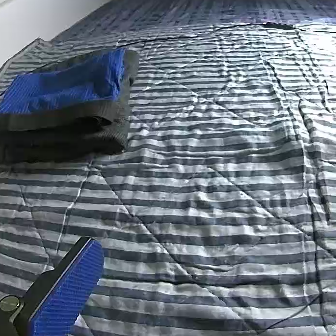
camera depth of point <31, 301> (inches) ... 3.0
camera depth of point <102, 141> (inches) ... 15.0
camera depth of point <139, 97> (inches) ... 19.0
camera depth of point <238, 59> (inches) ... 21.0
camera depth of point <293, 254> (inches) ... 9.6
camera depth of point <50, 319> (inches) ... 3.0
